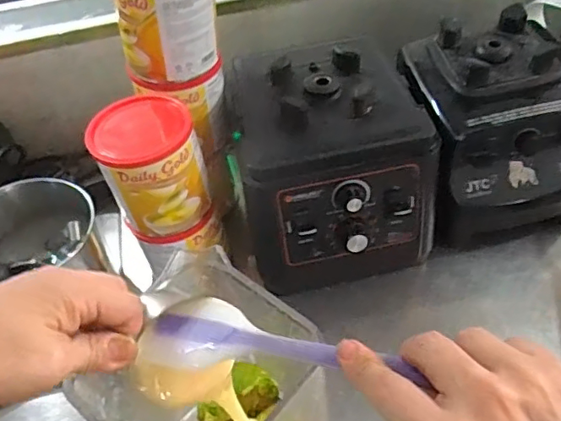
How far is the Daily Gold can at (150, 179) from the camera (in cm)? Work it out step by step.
Opposite edges: (130, 96), (173, 244)
Real size ≈ 16.0 cm
Size in pixels = √((173 − 130)² + (244 − 96)²) = 154 px
Focal length ≈ 560 px
Depth = focal length × real size / size in pixels = 560 × 16.0 / 154 = 58.2 cm
